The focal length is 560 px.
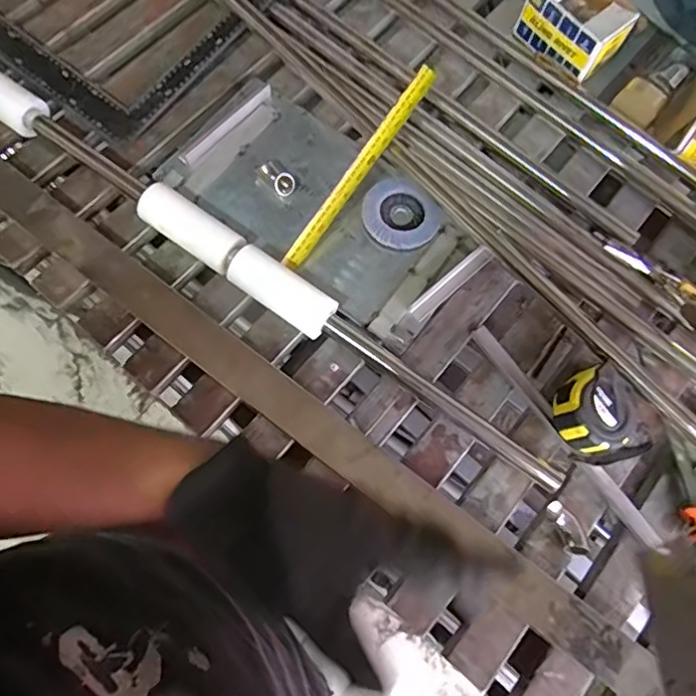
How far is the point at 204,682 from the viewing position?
0.311m

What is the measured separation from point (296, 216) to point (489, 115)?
11.96 inches

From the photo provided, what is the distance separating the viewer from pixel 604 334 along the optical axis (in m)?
0.662

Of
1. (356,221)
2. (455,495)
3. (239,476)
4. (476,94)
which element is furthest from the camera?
(476,94)

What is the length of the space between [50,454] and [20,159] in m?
0.513

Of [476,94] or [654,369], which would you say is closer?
[654,369]

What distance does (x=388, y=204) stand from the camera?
0.688m

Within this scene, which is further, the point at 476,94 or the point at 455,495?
the point at 476,94

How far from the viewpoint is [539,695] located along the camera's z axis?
54.6cm

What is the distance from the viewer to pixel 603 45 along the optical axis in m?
0.706

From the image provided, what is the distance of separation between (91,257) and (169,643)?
0.451m

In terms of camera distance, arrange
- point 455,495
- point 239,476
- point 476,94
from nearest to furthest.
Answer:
point 239,476 < point 455,495 < point 476,94

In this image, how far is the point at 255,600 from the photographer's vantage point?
383 mm

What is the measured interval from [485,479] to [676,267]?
36.0 cm

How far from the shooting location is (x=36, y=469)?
333 millimetres

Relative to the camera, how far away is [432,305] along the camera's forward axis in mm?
660

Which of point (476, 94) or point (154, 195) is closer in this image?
point (154, 195)

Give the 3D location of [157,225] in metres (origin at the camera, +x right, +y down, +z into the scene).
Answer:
(-0.221, -0.142, 0.646)

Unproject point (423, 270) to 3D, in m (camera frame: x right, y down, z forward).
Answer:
(0.090, -0.092, 0.664)

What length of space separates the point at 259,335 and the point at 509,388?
0.964 ft

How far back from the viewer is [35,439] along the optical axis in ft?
1.131

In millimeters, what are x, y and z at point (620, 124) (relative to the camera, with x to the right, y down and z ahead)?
(358, -293, 731)

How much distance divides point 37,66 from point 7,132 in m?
0.098
